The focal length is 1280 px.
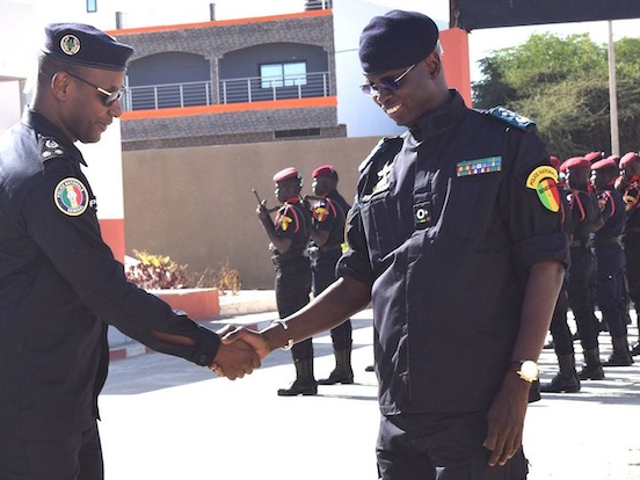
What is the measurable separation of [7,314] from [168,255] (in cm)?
2426

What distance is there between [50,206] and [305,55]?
1779 inches

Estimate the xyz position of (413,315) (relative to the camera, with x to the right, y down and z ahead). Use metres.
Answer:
(0.27, 0.22, 3.70)

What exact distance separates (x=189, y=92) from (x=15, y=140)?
153 ft

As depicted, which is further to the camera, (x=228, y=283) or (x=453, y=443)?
(x=228, y=283)

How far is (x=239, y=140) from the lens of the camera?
46.8 m

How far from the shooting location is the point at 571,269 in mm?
11928

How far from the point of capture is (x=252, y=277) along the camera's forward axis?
89.8ft

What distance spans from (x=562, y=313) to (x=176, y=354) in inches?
297

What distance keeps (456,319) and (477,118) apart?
62 centimetres

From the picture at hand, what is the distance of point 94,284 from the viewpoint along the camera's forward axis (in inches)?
153

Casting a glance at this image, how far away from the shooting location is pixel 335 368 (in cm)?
1251

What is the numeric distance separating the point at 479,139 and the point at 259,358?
134 cm

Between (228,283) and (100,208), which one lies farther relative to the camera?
(228,283)

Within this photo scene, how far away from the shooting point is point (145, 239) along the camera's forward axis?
92.6ft

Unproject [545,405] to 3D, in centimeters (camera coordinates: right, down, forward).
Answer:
(185, 135, 1061)

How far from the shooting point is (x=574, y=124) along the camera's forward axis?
48556 millimetres

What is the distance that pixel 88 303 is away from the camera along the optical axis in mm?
3905

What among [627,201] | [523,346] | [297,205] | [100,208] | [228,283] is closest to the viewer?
[523,346]

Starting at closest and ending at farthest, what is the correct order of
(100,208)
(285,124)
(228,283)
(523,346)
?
(523,346) < (100,208) < (228,283) < (285,124)

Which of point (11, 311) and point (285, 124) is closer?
point (11, 311)

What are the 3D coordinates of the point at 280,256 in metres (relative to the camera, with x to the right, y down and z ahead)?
(-0.37, 0.15, 11.74)

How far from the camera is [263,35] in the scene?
48.2 meters
